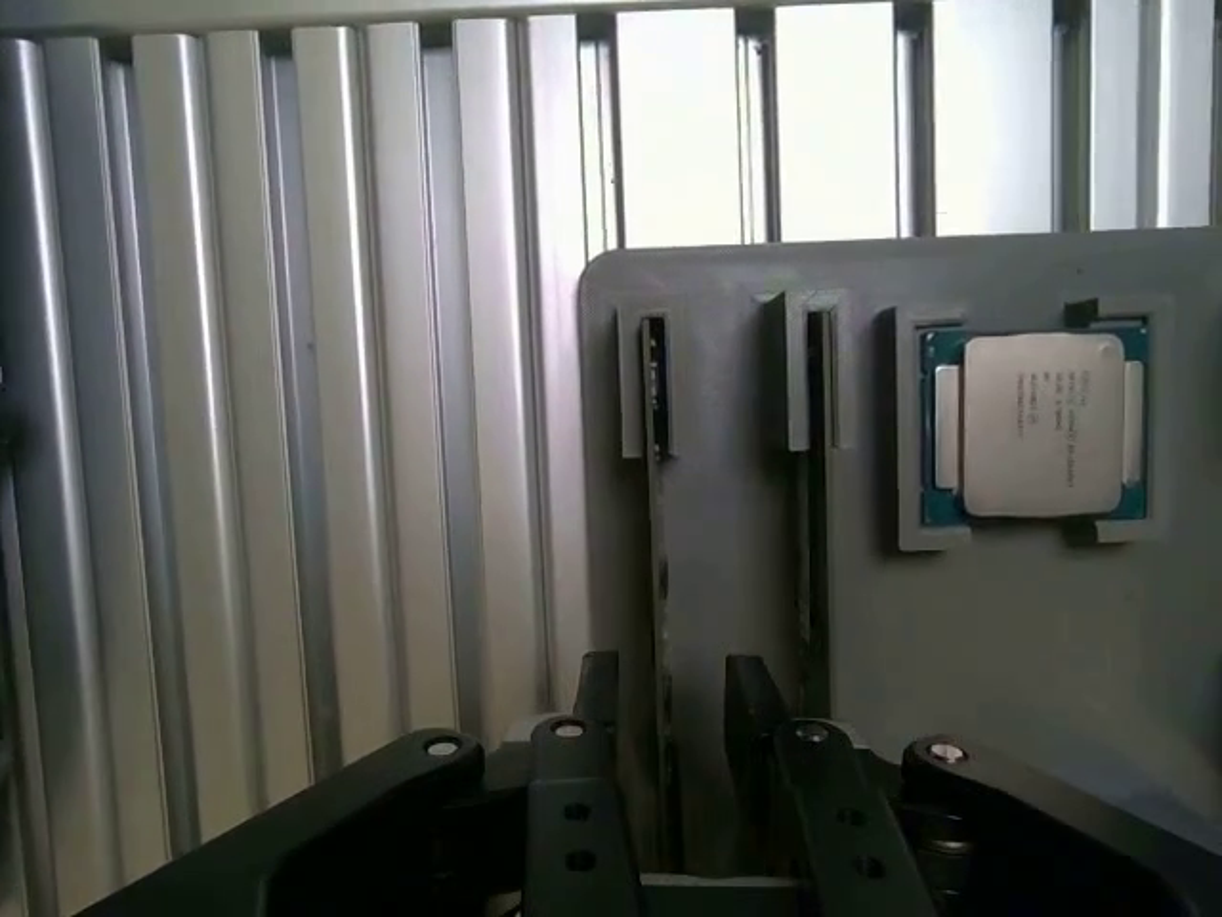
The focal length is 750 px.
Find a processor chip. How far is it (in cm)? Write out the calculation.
Position in the image: (1041, 396)
Edge pixels: (1043, 333), (1043, 516)
Size in the image = 516 - 333 = 183 px
Real size ~ 4.3 cm
Depth = focal length * real size / size in the image = 750 * 4.3 / 183 = 17.6 cm
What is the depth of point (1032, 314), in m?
0.185
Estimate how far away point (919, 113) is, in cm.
19.2
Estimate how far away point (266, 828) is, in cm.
8.3
